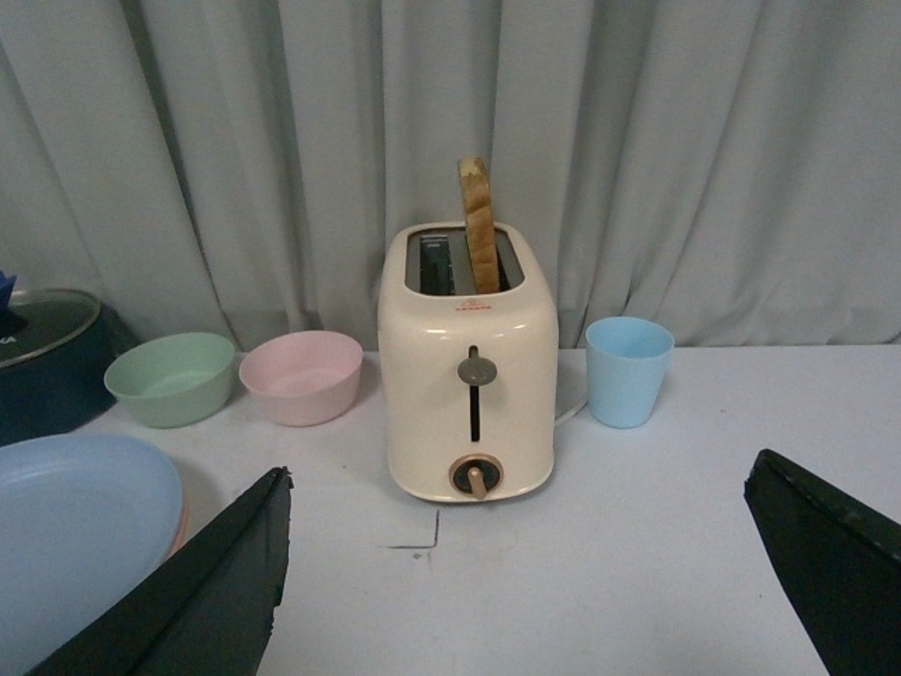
The length of the cream toaster at (468, 358) is about 198 mm.
